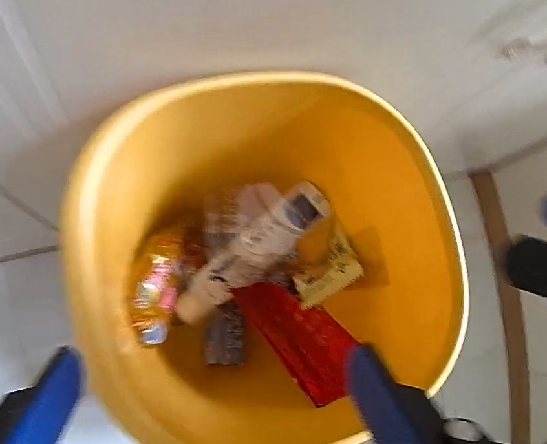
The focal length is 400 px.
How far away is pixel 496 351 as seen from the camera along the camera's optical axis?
821mm

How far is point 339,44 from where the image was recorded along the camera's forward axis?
21.3 centimetres

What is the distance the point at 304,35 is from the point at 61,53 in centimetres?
12.5

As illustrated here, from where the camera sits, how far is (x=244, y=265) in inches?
13.75

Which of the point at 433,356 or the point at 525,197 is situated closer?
the point at 433,356

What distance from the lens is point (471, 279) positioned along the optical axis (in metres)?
0.836

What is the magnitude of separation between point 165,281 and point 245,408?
11.6cm

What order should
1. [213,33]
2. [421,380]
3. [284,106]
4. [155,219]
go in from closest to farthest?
[213,33]
[421,380]
[284,106]
[155,219]

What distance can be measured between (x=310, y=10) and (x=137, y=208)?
20.1cm

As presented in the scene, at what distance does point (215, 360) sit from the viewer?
37.0 centimetres

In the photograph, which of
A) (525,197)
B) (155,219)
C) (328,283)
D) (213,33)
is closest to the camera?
(213,33)

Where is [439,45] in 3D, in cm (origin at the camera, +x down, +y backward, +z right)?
(-11.6, -22.7, 11.3)

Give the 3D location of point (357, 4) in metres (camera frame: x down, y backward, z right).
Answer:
(-0.109, -0.176, 0.046)

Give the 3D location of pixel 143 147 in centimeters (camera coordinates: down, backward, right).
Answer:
(-4.6, -23.0, -7.8)

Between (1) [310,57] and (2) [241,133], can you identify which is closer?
(1) [310,57]

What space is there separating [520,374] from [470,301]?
0.243 m

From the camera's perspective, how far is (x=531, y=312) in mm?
749

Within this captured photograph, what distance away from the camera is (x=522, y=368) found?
0.775m

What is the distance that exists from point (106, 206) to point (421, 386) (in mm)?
212

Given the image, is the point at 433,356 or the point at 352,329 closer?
the point at 433,356

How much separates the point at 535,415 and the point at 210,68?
3.306 ft

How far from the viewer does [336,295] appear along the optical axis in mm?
374

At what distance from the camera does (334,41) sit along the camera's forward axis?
0.685ft
